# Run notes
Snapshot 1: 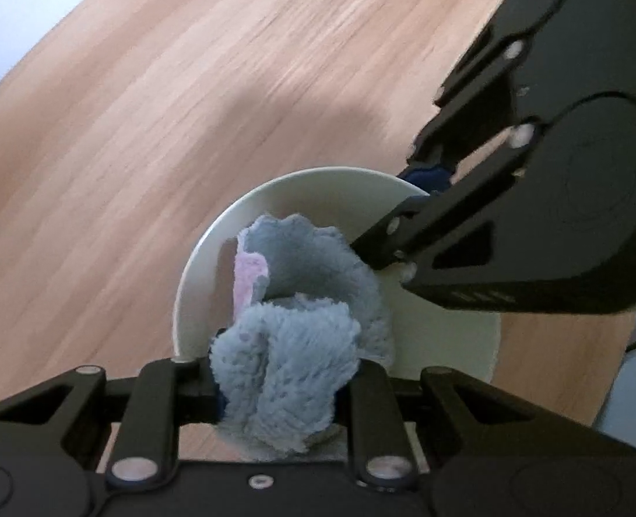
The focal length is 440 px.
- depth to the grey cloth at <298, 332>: 4.2 inches.
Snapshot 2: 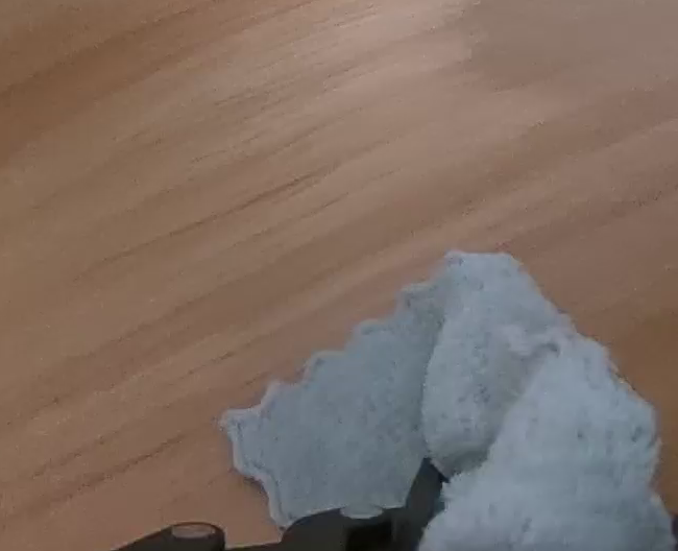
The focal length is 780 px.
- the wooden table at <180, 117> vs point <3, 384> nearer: Point <3, 384>.
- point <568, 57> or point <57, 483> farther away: Point <568, 57>.
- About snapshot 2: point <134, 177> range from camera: 9.4 inches.
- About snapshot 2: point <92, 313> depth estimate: 8.4 inches.
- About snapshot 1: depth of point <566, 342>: 8.3 inches.
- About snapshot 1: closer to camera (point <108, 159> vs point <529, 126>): Point <529, 126>.
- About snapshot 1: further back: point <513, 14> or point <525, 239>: Point <513, 14>.
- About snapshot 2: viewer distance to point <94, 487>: 7.3 inches.
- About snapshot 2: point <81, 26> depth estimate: 11.1 inches.
